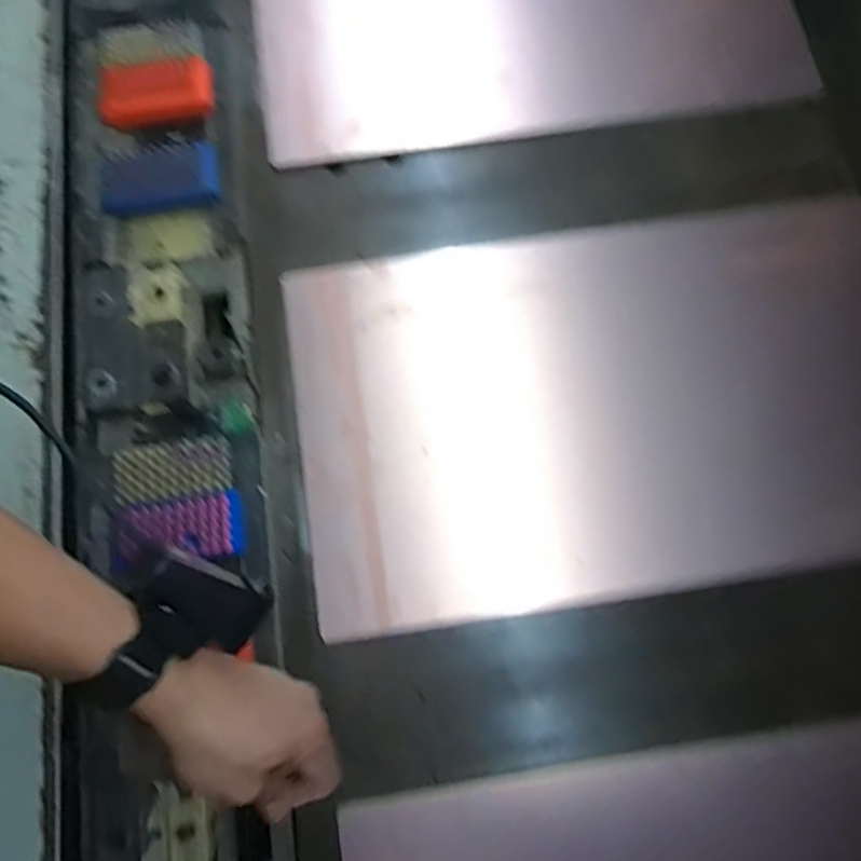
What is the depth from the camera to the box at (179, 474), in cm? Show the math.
Edges: (112, 477), (231, 461)
True span across the view ≈ 11.0 cm
Span in pixels = sqrt((231 - 112)^2 + (477 - 461)^2) = 120 px
Focal length ≈ 660 px
Depth = focal length * true span / span in pixels = 660 * 11.0 / 120 = 60.5 cm
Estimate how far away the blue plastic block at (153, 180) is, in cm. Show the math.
Edges: (100, 189), (219, 174)
True span across the view ≈ 12.2 cm
Span in pixels = sqrt((219 - 100)^2 + (189 - 174)^2) = 120 px
Depth = focal length * true span / span in pixels = 660 * 12.2 / 120 = 67.1 cm
